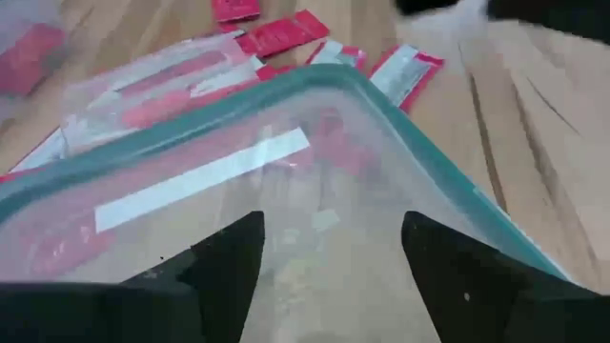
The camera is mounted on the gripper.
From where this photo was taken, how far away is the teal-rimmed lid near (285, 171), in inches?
7.8 in from the camera.
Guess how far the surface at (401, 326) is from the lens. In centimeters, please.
14.6 cm, roughly.
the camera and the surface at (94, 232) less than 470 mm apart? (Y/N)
Y
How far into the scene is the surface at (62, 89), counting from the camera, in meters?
It's 0.260 m away.
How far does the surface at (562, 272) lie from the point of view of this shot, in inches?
Approximately 6.0 in.
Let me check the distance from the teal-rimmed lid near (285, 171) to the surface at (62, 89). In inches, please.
Best guess: 8.5 in.
